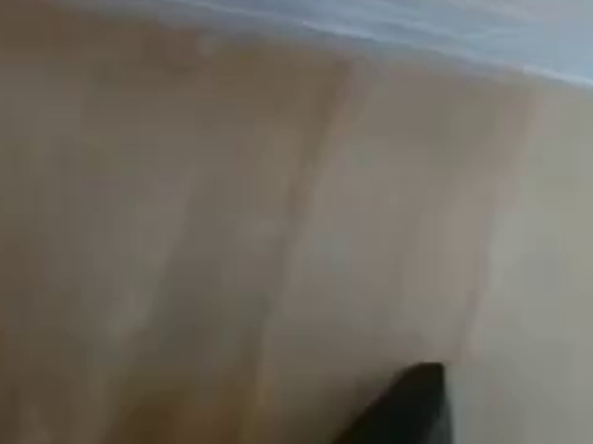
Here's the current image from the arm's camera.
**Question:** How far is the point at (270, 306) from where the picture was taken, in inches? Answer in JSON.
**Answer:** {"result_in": 3.8}

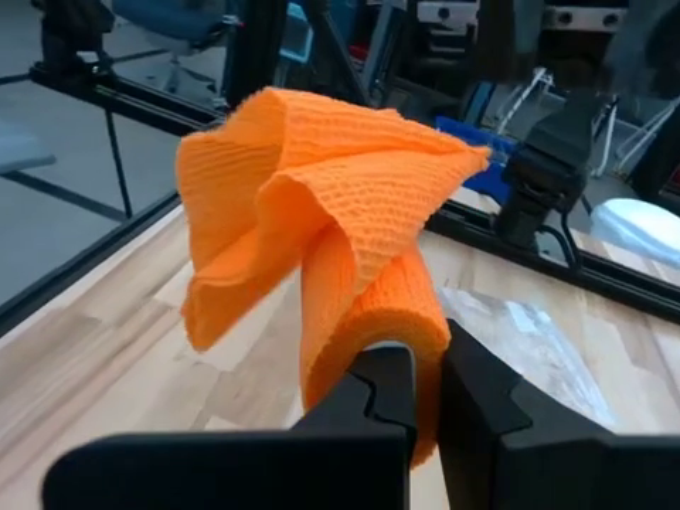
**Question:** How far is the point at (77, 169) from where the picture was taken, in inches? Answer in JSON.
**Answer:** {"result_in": 76.4}

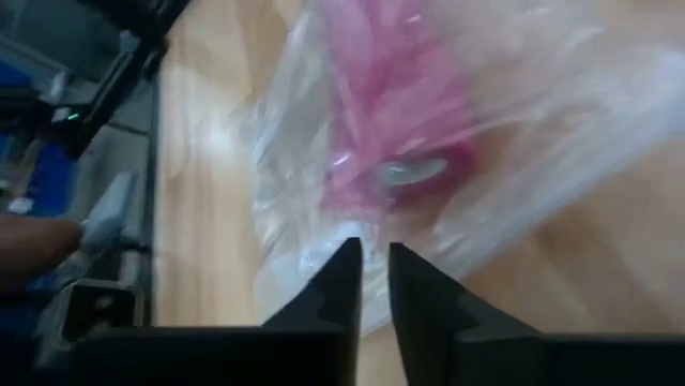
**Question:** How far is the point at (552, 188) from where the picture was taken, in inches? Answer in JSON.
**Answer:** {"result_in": 4.1}

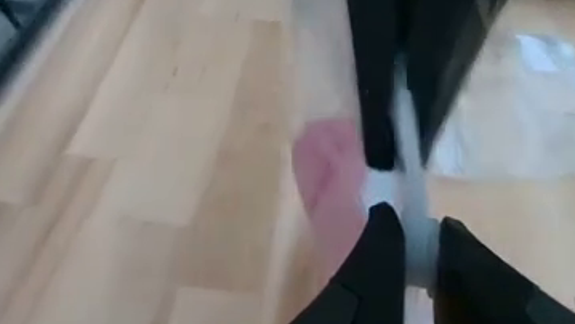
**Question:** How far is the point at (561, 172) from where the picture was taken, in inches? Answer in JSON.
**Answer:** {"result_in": 12.0}

